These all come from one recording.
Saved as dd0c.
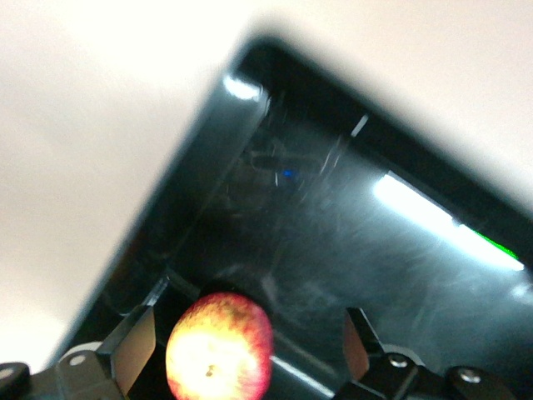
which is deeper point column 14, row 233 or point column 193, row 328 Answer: point column 14, row 233
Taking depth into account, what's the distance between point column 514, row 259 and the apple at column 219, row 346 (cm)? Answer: 22.3 cm
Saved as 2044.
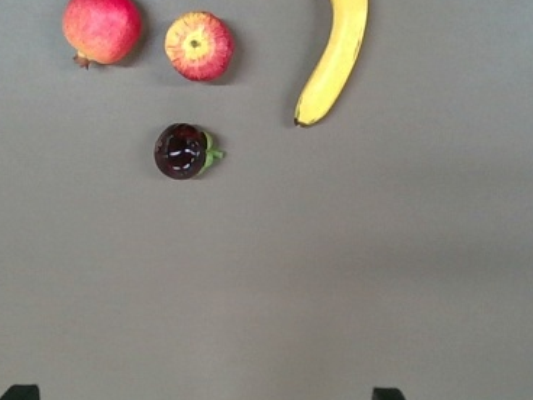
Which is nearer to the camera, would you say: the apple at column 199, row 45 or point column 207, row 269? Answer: the apple at column 199, row 45
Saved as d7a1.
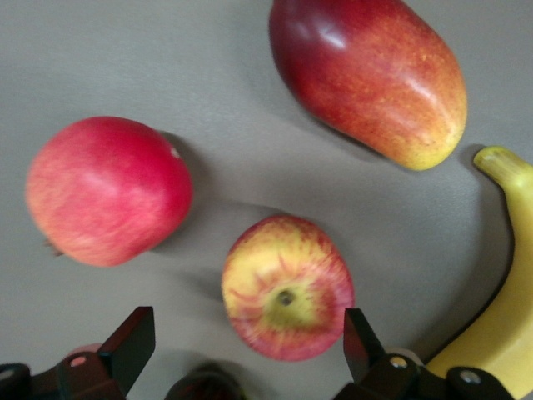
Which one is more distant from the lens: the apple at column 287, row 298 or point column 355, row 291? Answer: point column 355, row 291
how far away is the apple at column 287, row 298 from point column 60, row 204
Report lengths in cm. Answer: 11.4 cm
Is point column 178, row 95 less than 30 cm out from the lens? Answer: yes
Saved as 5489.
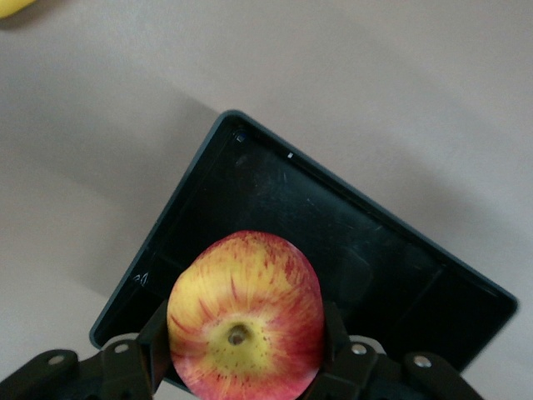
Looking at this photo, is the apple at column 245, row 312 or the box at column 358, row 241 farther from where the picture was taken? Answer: the box
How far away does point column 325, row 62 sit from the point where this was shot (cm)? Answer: 32.8 cm
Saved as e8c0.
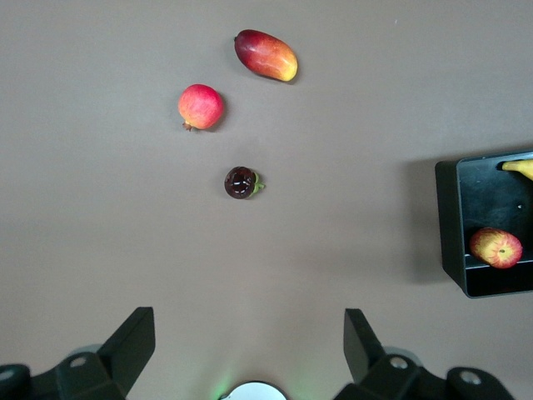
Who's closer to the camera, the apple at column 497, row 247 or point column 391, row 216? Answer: the apple at column 497, row 247
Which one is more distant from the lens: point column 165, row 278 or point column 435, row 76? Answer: point column 165, row 278
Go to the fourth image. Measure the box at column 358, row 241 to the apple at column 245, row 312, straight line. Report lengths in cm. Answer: 26.6 cm
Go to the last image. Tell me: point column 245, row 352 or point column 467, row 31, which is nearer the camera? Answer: point column 467, row 31
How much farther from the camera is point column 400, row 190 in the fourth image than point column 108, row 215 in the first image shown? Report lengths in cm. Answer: 10.0 cm
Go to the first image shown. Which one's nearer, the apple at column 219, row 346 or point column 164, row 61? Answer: the apple at column 219, row 346
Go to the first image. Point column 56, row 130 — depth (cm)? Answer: 25.7 cm
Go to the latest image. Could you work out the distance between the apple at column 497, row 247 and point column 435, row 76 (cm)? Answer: 32.2 cm
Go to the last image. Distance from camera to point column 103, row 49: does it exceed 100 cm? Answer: no
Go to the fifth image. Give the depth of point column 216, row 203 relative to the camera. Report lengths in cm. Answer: 65.7 cm
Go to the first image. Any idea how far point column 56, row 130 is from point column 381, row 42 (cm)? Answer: 26.0 cm
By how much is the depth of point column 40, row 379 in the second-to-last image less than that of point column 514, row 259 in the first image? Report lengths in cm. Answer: 14.4 cm
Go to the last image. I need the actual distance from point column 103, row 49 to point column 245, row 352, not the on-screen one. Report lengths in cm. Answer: 68.9 cm
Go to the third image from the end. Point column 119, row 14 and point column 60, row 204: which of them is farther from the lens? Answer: point column 119, row 14
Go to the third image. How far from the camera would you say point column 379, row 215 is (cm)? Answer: 21.1 cm
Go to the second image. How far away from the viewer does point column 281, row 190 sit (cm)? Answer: 65.6 cm
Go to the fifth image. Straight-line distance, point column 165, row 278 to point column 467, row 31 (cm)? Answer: 75.5 cm
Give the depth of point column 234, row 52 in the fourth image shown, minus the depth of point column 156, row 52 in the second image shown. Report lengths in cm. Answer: -30.6 cm
